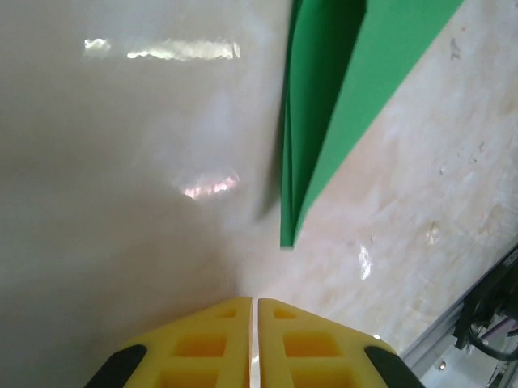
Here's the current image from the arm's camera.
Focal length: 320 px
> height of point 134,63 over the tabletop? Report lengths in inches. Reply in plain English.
Its height is 0.0 inches.
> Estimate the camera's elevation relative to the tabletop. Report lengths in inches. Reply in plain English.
The camera is at 2.5 inches.
